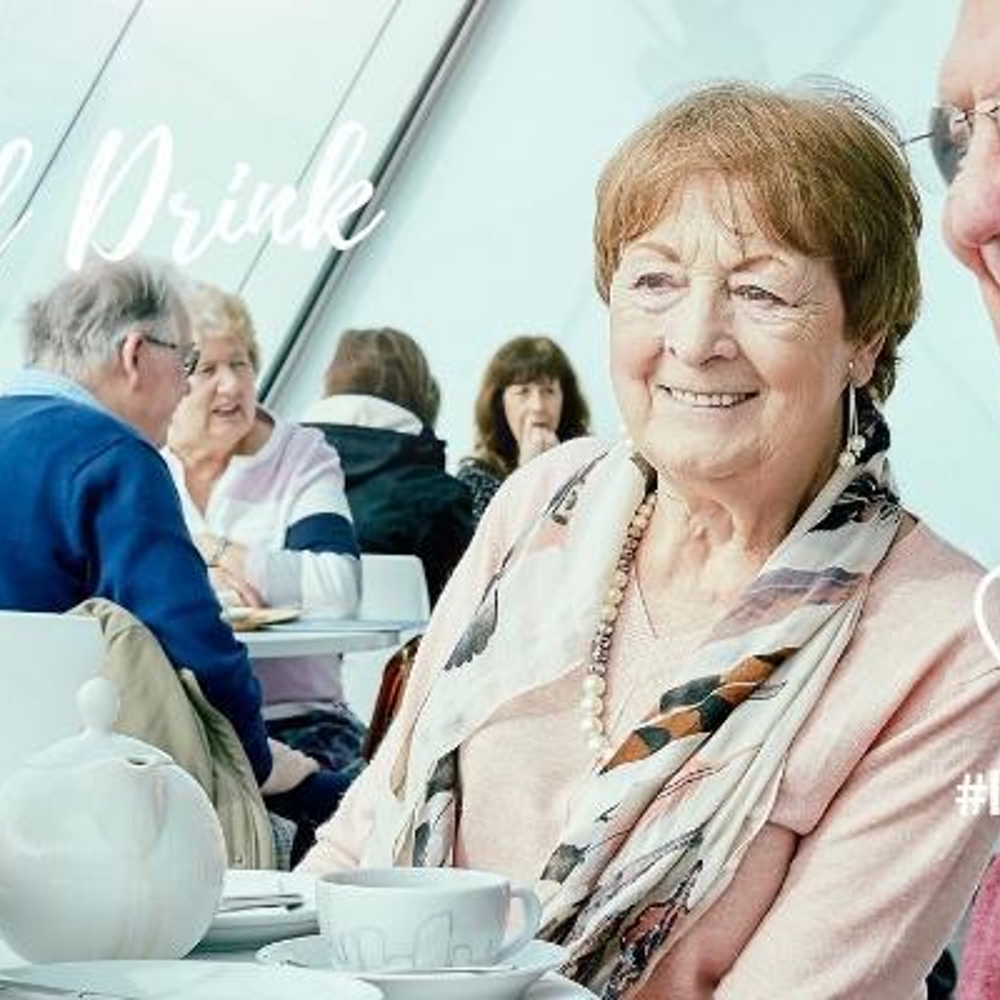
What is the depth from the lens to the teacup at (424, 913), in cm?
150.6
